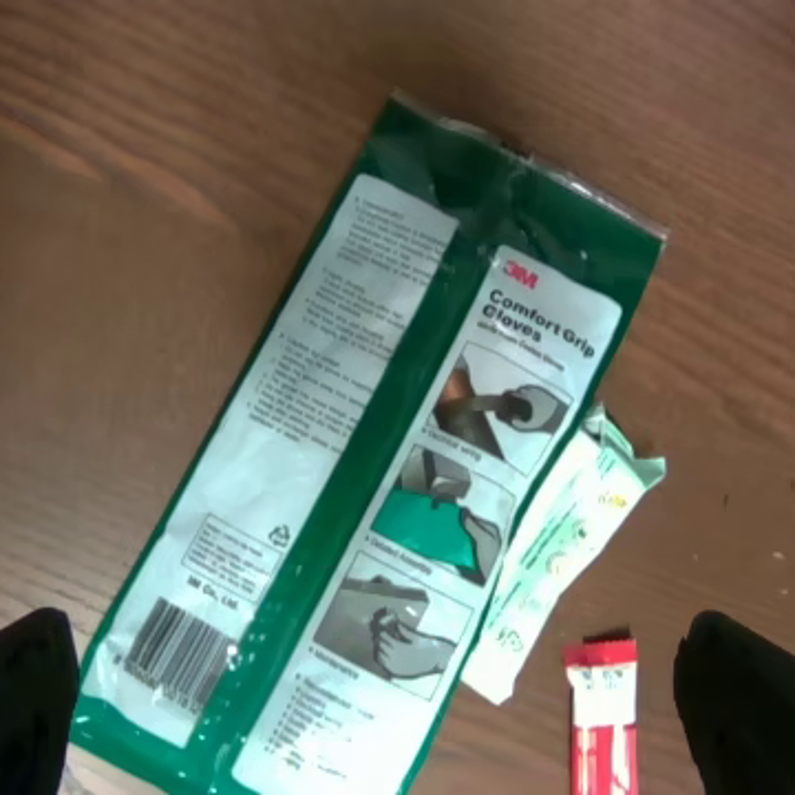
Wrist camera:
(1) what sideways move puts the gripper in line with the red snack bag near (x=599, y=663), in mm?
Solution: 102 mm right
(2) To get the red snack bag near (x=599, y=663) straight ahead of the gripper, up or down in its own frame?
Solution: down
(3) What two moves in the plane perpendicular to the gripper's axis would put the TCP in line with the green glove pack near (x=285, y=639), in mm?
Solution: 32 mm left, then 133 mm down
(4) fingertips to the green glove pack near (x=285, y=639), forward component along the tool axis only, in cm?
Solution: 13.7 cm
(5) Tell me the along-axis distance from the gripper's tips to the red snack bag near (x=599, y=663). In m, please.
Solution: 0.163 m
